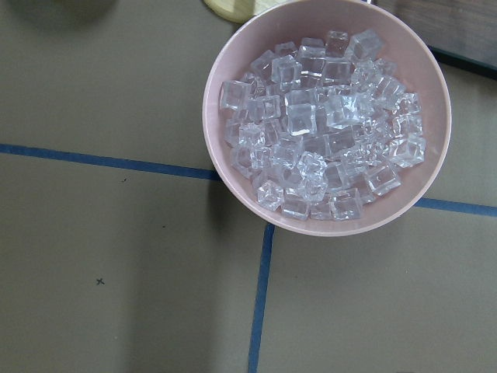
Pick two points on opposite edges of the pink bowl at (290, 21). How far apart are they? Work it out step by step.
True span ≈ 20.5 cm
Edge pixels: (203, 118), (450, 118)
Span in pixels = 450 − 203 = 247 px
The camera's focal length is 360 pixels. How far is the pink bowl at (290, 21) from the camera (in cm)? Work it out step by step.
Depth = focal length × true span / span in pixels = 360 × 20.5 / 247 = 29.9 cm
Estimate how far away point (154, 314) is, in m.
0.365
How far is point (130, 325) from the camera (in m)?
0.364
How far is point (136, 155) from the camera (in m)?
0.383
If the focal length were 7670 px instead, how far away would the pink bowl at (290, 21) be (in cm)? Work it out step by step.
Depth = focal length × true span / span in pixels = 7670 × 20.5 / 247 = 636.6 cm
